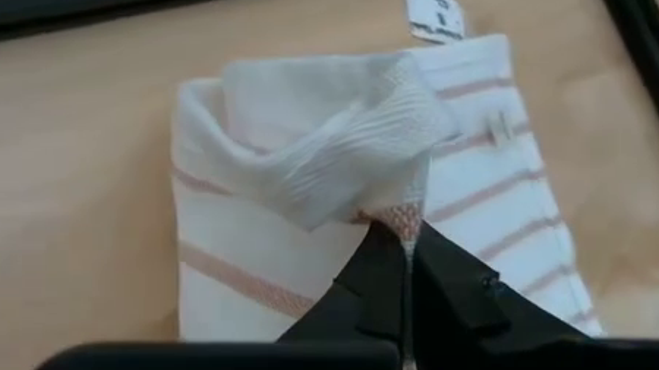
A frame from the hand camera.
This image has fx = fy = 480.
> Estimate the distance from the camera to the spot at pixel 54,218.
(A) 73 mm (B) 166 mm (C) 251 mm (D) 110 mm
B
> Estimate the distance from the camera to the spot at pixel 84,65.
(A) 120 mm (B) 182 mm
B
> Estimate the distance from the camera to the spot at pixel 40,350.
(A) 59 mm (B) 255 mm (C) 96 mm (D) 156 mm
D
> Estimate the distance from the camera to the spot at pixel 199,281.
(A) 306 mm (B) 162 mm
B
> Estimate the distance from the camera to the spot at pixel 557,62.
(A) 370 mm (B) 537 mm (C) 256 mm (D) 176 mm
A
